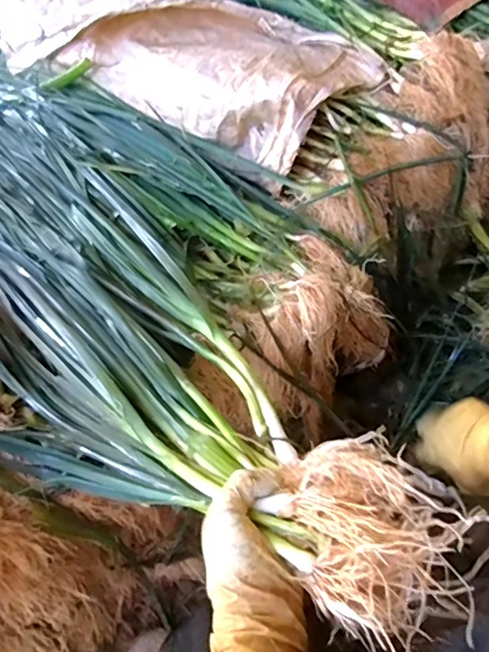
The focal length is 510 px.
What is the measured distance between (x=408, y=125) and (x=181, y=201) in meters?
0.305

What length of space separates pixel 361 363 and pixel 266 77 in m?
0.379

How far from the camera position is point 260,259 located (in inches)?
24.95

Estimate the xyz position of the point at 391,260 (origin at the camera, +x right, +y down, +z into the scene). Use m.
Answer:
(0.198, -0.087, 0.677)

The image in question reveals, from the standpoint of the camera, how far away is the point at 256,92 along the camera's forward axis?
0.623m

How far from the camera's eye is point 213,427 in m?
0.430

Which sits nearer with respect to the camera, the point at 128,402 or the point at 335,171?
the point at 128,402

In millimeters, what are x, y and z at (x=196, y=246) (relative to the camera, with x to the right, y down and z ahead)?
(-61, -101, 651)

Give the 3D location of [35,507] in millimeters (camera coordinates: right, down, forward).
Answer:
(-200, 175, 491)

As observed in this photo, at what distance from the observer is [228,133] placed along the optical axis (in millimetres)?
673

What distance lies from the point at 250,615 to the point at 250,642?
0.014m

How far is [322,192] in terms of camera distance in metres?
0.644

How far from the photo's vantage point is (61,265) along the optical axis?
0.656m

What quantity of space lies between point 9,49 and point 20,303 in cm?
37.4

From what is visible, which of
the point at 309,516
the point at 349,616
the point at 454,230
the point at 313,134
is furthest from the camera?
the point at 454,230

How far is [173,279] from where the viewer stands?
1.805 feet

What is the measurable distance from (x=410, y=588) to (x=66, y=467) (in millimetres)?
327

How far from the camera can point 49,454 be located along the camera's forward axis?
0.508 metres

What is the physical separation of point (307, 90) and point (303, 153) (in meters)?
0.075

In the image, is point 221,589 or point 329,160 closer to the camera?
point 221,589

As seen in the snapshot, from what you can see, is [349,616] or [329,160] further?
[329,160]

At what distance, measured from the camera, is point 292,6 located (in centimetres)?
75.3

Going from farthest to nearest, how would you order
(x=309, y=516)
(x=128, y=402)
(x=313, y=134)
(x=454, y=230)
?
(x=454, y=230)
(x=313, y=134)
(x=128, y=402)
(x=309, y=516)
